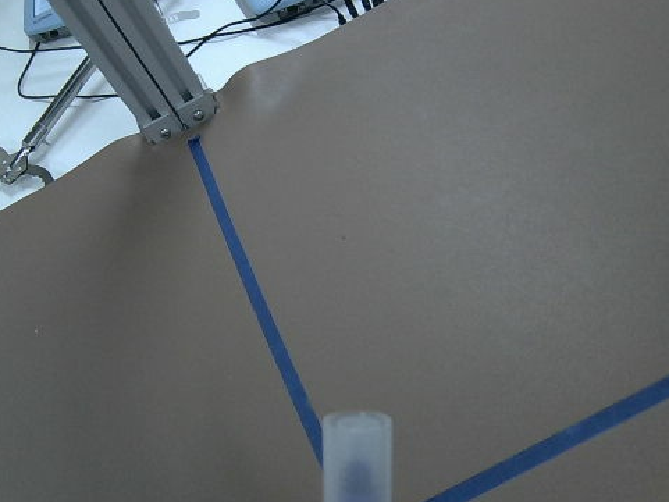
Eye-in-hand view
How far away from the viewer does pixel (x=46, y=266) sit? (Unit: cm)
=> 52.6 cm
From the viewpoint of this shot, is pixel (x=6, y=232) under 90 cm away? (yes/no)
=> yes
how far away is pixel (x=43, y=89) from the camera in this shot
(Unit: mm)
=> 866 mm
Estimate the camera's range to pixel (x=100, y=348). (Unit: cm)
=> 46.5 cm
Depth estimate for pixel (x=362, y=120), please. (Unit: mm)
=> 512 mm
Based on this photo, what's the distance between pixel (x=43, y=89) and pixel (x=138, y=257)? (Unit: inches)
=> 19.5 in
